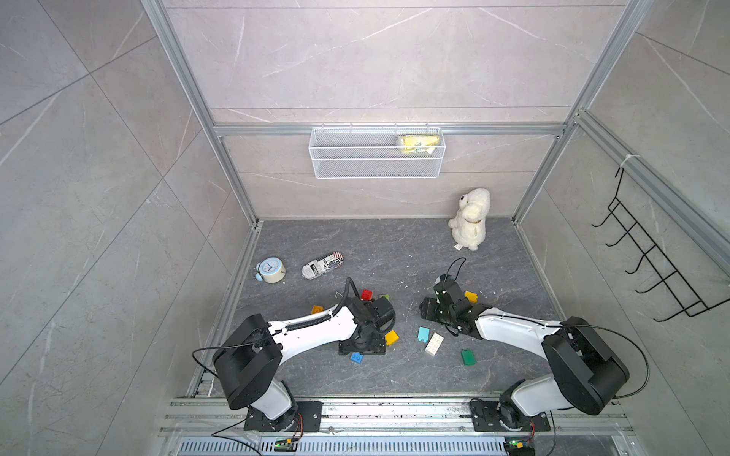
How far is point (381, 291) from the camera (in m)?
1.00
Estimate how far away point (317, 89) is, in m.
0.85
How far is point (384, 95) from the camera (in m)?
0.87
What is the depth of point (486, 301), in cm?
97.6
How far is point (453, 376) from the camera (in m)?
0.82
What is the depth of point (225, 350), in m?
0.46
